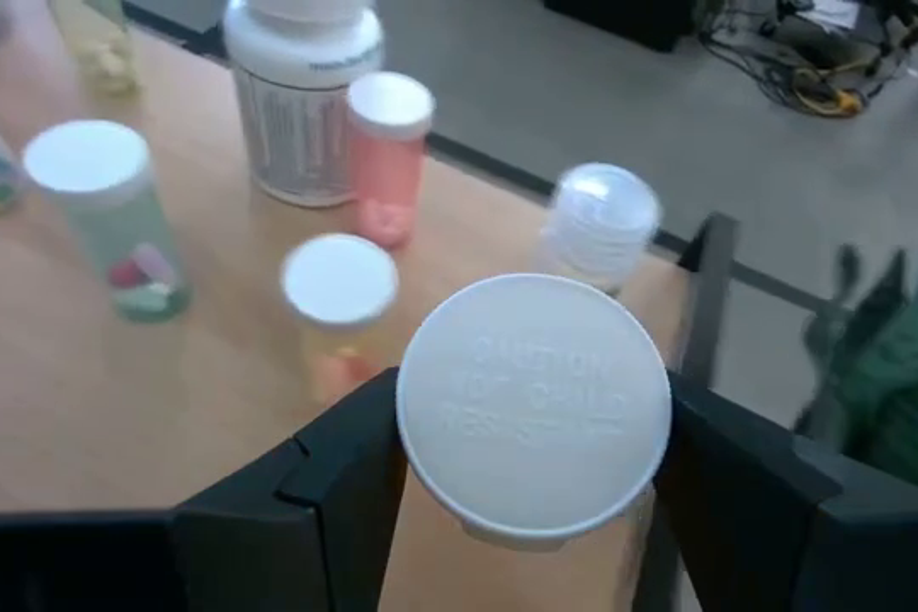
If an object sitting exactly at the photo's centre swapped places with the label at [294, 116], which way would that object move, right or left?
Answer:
Left
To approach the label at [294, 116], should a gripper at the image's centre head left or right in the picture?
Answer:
Left
